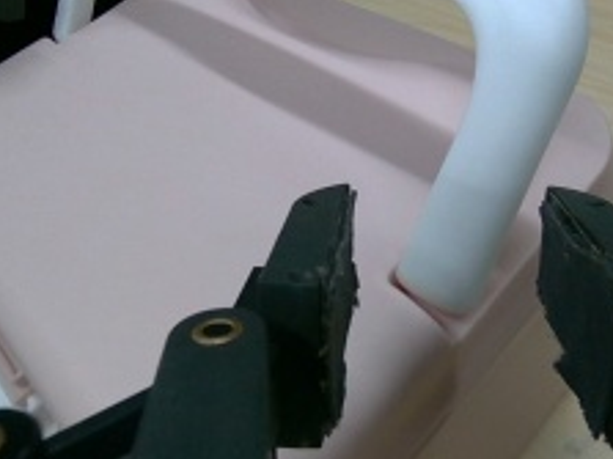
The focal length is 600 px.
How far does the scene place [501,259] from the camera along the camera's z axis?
127mm

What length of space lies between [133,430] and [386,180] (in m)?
0.099

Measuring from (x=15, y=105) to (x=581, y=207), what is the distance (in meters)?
0.191

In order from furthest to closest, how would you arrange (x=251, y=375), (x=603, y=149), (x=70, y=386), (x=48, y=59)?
(x=48, y=59) → (x=603, y=149) → (x=70, y=386) → (x=251, y=375)

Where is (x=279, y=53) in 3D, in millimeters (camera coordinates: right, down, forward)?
(-8, -58, 198)

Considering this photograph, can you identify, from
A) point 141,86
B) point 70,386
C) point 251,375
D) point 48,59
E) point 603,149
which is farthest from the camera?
point 48,59

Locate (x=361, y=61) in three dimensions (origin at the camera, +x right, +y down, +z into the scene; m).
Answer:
(0.018, -0.053, 0.185)

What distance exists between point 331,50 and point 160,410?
0.499 ft

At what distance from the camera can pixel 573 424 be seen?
0.800ft

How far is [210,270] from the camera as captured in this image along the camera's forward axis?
0.146 metres

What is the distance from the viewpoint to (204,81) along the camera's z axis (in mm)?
198

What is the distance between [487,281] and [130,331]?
0.077 metres

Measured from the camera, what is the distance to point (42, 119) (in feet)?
0.671

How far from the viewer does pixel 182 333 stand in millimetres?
74

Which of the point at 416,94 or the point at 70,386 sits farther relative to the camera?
the point at 416,94

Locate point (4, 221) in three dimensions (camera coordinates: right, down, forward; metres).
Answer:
(-0.083, -0.003, 0.180)

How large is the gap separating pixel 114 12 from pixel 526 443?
9.26 inches

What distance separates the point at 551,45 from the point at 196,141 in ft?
0.362

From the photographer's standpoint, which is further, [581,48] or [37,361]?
[37,361]

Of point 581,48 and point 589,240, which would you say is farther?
point 581,48

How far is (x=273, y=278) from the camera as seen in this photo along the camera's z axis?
2.96 inches

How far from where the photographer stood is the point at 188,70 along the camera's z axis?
0.668 ft

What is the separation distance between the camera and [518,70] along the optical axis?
107mm
